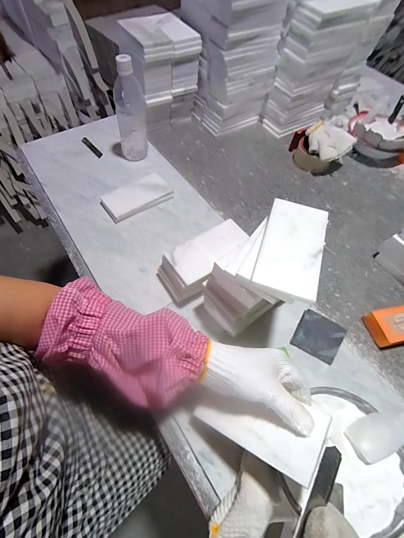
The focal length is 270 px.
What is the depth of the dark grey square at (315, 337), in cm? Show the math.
Edge pixels: (296, 326), (340, 347)
True span ~ 8.0 cm
Apparent span = sqrt((340 - 296)**2 + (347 - 326)**2) = 49 px
Depth = focal length * true span / apparent span = 270 * 8.0 / 49 = 44.1 cm
